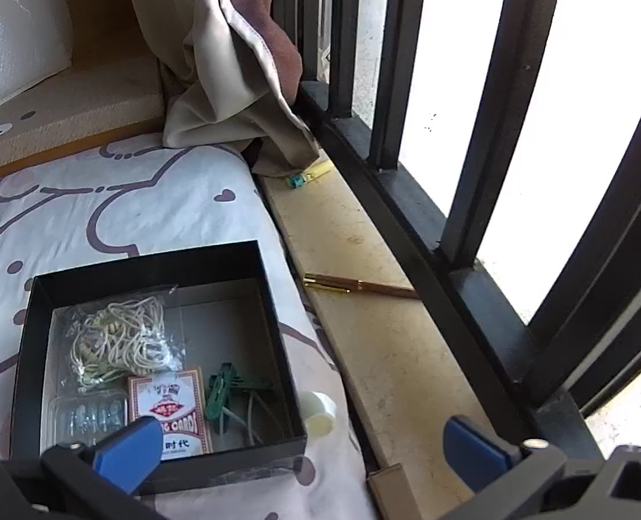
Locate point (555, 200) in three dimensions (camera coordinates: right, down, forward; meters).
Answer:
(0.173, -0.048, 0.286)

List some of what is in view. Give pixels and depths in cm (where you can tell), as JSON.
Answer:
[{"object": "small white cylindrical bottle", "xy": [319, 413], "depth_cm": 31.1}, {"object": "brown pen", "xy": [359, 286], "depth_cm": 47.7}, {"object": "stone window ledge", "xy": [391, 352]}, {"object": "clear plastic blister pack", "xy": [88, 418]}]

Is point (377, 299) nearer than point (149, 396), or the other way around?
point (149, 396)

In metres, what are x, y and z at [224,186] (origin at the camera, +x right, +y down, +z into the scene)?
(-0.115, -0.091, 0.516)

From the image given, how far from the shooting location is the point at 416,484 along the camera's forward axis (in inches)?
12.85

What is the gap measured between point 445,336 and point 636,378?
0.173m

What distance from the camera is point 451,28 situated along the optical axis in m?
0.314

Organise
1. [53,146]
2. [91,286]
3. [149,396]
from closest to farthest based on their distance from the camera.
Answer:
[149,396], [91,286], [53,146]

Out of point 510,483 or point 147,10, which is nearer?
point 510,483

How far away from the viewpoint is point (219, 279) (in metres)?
0.373

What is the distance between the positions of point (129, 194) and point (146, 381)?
0.280 m

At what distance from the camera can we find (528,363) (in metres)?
0.289

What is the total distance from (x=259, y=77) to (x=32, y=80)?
1.606 feet

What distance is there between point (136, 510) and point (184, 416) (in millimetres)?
253

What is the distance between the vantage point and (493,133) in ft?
0.861

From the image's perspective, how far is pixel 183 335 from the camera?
0.350 m

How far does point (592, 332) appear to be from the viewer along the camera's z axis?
8.21 inches

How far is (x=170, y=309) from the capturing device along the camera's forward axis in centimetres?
35.3
